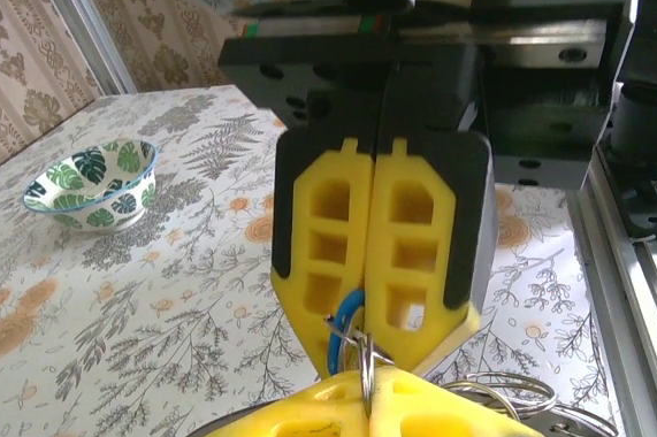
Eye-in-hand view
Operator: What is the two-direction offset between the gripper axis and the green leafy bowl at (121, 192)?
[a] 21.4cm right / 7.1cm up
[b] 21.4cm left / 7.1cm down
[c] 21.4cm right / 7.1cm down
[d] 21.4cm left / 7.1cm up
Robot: b
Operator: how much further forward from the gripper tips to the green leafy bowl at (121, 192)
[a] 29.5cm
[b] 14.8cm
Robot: a
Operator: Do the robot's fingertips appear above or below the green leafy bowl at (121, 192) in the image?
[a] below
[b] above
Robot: a
